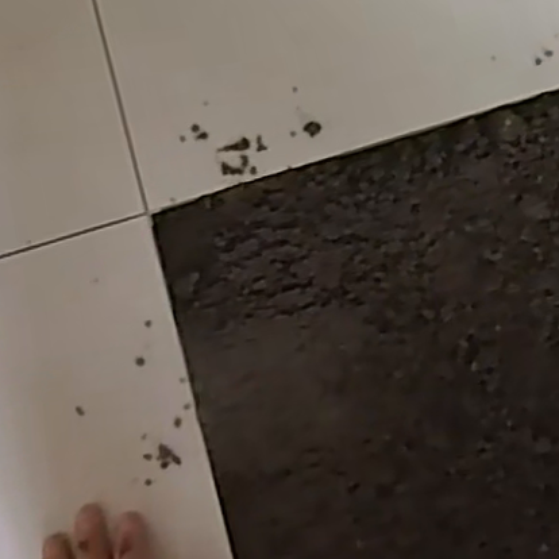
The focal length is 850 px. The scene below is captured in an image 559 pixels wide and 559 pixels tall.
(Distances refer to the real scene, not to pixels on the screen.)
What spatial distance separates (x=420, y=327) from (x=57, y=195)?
257 mm

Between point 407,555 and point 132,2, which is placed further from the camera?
point 132,2

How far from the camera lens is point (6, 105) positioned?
589mm

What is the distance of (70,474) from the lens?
1.831ft

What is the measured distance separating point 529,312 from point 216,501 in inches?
8.95

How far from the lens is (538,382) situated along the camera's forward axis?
0.53 m

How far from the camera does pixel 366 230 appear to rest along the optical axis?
564 mm

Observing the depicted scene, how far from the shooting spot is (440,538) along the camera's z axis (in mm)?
536

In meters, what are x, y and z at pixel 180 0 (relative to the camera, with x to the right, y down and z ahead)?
(-0.071, -0.198, 0.588)

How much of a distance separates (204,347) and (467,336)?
16.9cm

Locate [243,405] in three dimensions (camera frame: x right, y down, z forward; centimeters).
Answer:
(-2.2, 7.8, 56.1)

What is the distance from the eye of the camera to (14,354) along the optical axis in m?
0.57

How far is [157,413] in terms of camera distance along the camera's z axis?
0.56 meters

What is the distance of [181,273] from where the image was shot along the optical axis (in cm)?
57.3

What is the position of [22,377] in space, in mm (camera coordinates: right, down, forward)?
(-163, 60, 565)

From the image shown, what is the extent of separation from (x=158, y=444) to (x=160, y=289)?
9.7 centimetres

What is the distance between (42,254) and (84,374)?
84 mm

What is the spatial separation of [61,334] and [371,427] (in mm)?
208

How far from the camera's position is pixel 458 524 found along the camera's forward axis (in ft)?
1.75
